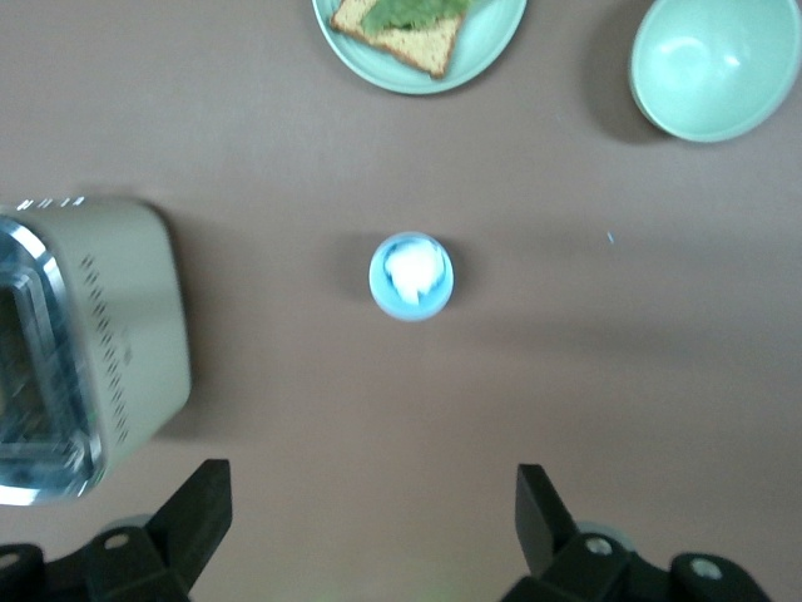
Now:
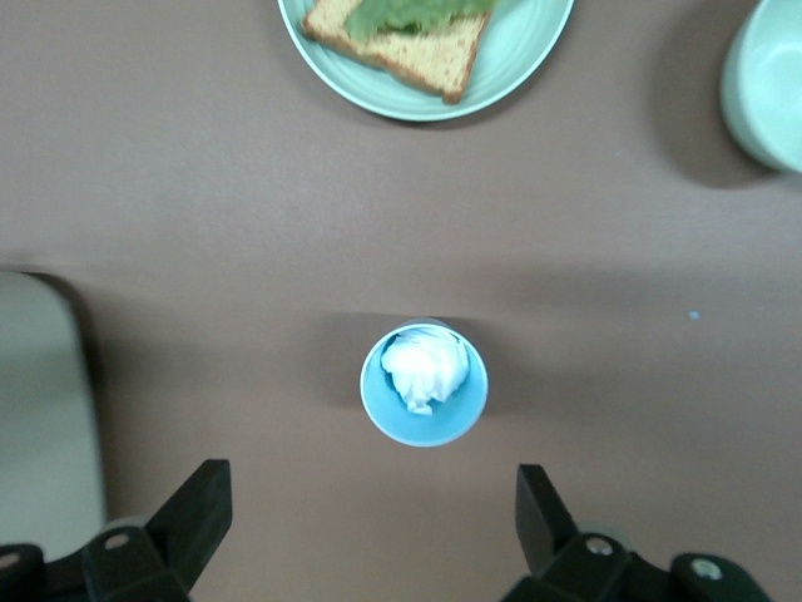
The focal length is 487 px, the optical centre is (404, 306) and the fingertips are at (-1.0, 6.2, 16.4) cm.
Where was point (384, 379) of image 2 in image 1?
[386, 279]
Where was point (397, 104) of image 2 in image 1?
[398, 80]
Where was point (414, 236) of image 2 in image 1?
[408, 177]
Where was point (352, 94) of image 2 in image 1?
[365, 72]
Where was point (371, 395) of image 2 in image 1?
[377, 289]
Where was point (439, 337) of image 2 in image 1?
[422, 248]
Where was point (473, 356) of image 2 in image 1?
[444, 260]
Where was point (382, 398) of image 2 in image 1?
[384, 291]
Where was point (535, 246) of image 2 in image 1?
[496, 184]
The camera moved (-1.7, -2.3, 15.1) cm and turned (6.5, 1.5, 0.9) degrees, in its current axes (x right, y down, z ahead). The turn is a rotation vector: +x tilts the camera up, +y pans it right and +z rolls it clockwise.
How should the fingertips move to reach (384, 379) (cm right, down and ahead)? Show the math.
Match in image 1: (386, 279)
Lens distortion: small
Corrected for the turn = (386, 279) rotated by (-6.5, -1.5, -0.9) degrees = (373, 335)
Parallax in y = 335 - 379 = -44 px
Pixels from centre = 335 - 306 = 29 px
Depth = (focal length · move down - pixels from centre · move ahead) / parallax = (487 · (-2.3) - 29 · 15.1) / (-44) = (-1120.1 - 437.9) / (-44) = -1558 / (-44) = 35.4 cm
Right of the camera = (x - centre x) · depth / focal length = (384 - 404) · 35.4 / 487 = -1.5 cm
Down from the camera = (y - centre y) · depth / focal length = (379 - 306) · 35.4 / 487 = 5.3 cm
Offset = (right, down, depth) - fingertips = (-1.5, 5.3, 35.4) - (-1.0, 6.2, 16.4) = (-0.5, -0.9, 19.0) cm
Would closing now pinch that exact spot? no
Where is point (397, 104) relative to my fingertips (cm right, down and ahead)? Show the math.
Match in image 1: (398, 80)
Lens distortion: small
Corrected for the turn = (398, 80) rotated by (-6.5, -1.5, -0.9) degrees = (383, 144)
Parallax in y = 144 - 104 = 40 px
Pixels from centre = 144 - 306 = -162 px
Depth = (focal length · move down - pixels from centre · move ahead) / parallax = (487 · (-2.3) - (-162) · 15.1) / 40 = (-1120.1 - (-2446.2)) / 40 = 1326.1 / 40 = 33.2 cm
Right of the camera = (x - centre x) · depth / focal length = (397 - 404) · 33.2 / 487 = -0.5 cm
Down from the camera = (y - centre y) · depth / focal length = (104 - 306) · 33.2 / 487 = -13.8 cm
Offset = (right, down, depth) - fingertips = (-0.5, -13.8, 33.2) - (-1.0, 6.2, 16.4) = (0.5, -20.0, 16.8) cm
Would closing now pinch that exact spot? no
